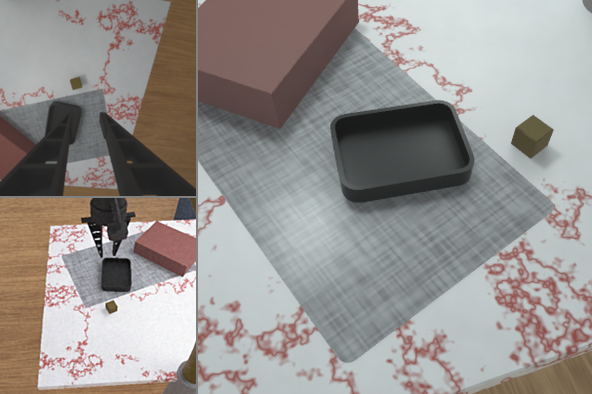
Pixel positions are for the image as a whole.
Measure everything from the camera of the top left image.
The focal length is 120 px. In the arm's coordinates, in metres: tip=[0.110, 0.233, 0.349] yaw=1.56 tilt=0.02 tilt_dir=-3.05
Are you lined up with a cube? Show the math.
Cube: pixel (76, 83)
Going straight down, the gripper lands at: (83, 76)
Error right in the picture ~ -0.023 m
Error up in the picture ~ -0.017 m
Picture right, in the arm's axes = (cos(yaw), sin(yaw)) = (cos(1.56), sin(1.56)) = (0.011, 1.000)
Picture up, in the arm's axes = (-sin(yaw), cos(yaw)) = (-1.000, 0.011)
Move = error right * picture right + error up * picture up = -0.023 * (0.011, 1.000) + (-0.017) * (-1.000, 0.011) = (0.017, -0.023) m
Target = tip + move = (0.110, 0.233) + (0.017, -0.023) = (0.127, 0.210) m
Distance to move = sqrt(0.017**2 + (-0.023)**2) = 0.029 m
Lined up (within 0.02 m)? 0.029 >= 0.02, so no
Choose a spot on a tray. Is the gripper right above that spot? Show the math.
Tray: pixel (60, 113)
Going straight down, the gripper lands at: (83, 76)
Error right in the picture ~ -0.085 m
Error up in the picture ~ -0.137 m
Picture right, in the arm's axes = (cos(yaw), sin(yaw)) = (cos(1.56), sin(1.56)) = (0.011, 1.000)
Picture up, in the arm's axes = (-sin(yaw), cos(yaw)) = (-1.000, 0.011)
Move = error right * picture right + error up * picture up = -0.085 * (0.011, 1.000) + (-0.137) * (-1.000, 0.011) = (0.136, -0.087) m
Target = tip + move = (0.110, 0.233) + (0.136, -0.087) = (0.246, 0.146) m
Distance to move = sqrt(0.136**2 + (-0.087)**2) = 0.161 m
Lined up (within 0.02 m)? 0.161 >= 0.02, so no
